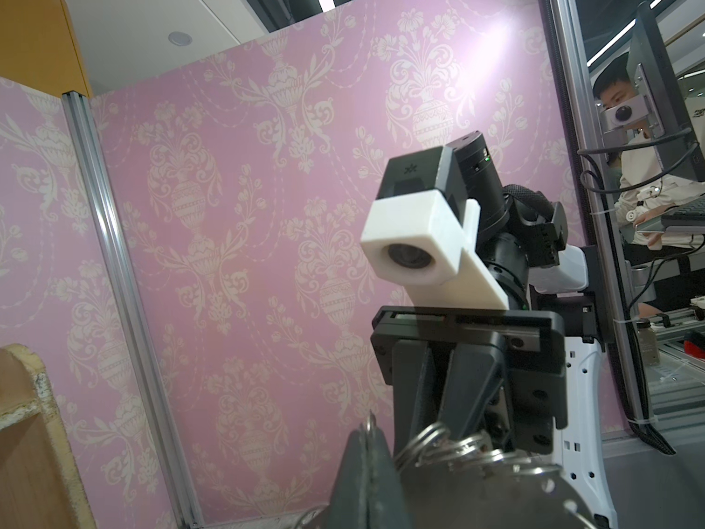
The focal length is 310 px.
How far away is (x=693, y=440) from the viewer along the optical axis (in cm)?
54.6

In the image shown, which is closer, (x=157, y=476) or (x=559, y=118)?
(x=559, y=118)

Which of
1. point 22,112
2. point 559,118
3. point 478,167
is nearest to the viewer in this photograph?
point 478,167

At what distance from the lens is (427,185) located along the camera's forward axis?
0.120 m

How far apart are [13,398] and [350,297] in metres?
0.494

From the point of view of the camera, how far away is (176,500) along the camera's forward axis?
29.64 inches

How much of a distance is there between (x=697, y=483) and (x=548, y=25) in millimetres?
771

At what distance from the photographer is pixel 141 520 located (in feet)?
2.241

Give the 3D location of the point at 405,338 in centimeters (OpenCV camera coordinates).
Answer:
(2.9, 3.8, 17.0)

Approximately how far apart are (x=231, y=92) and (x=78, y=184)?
0.379 meters

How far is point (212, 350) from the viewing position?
2.455 feet

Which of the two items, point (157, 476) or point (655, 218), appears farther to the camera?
point (157, 476)

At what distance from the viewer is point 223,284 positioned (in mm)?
730

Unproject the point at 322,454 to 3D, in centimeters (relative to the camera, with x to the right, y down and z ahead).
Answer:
(-6.6, 40.9, 72.7)

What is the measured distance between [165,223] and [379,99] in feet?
1.770

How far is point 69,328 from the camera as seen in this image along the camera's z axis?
0.632m

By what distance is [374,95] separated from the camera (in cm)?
63.9

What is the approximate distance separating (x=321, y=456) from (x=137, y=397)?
1.427 ft

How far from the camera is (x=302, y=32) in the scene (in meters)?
0.652

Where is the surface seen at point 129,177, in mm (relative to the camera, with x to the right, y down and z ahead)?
(-505, -184, 740)

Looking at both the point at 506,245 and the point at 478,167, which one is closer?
the point at 478,167

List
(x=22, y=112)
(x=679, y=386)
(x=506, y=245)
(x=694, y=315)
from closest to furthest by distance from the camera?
(x=506, y=245)
(x=22, y=112)
(x=679, y=386)
(x=694, y=315)

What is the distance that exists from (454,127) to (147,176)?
0.681 metres
